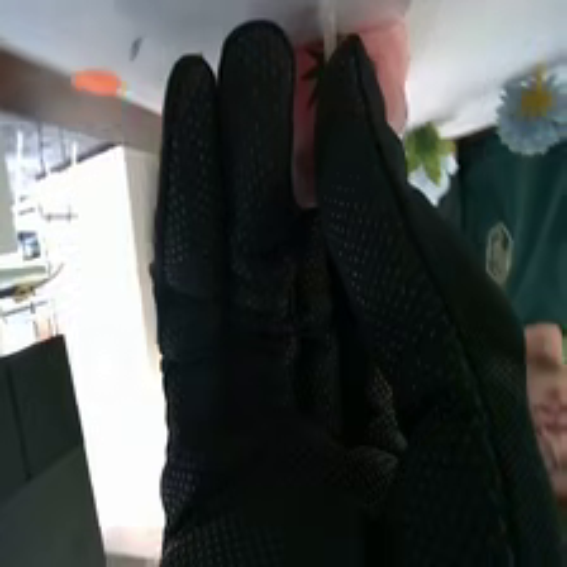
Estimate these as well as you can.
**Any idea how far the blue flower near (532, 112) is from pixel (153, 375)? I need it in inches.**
About 108 in

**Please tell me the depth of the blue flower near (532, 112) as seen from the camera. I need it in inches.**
About 7 in

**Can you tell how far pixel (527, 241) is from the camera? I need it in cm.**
About 67 cm

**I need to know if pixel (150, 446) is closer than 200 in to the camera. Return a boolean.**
True

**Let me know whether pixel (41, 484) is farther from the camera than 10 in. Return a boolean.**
True

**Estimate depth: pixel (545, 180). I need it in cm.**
About 65 cm

